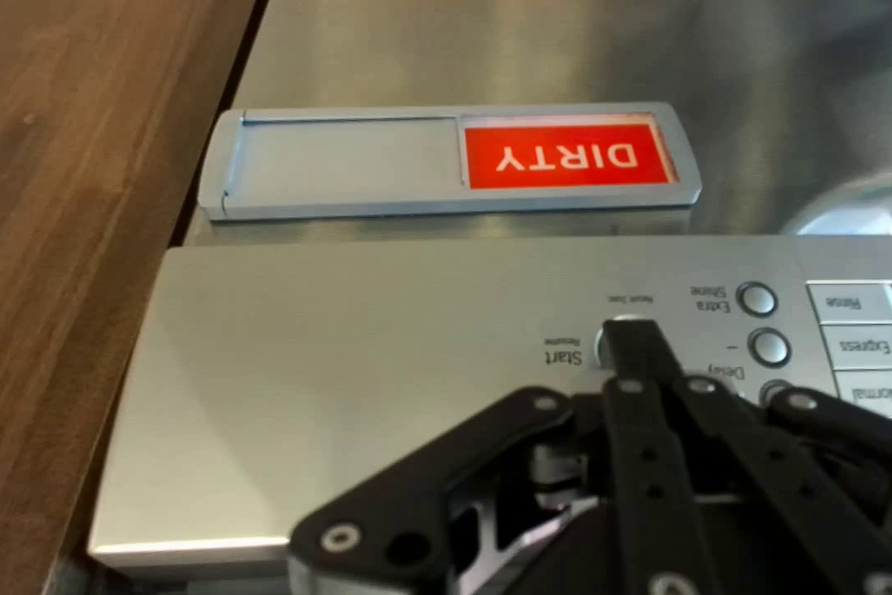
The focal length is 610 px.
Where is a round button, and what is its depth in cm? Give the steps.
Location: (758, 301)
Endpoints: (739, 290), (775, 308)
Size in pixels = sqrt((775 - 739)^2 + (308 - 290)^2) = 40 px
Actual size: about 1.2 cm
Depth = focal length * actual size / size in pixels = 610 * 1.2 / 40 = 18.3 cm
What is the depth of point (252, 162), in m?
0.215
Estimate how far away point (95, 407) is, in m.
0.185
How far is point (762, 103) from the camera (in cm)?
27.3
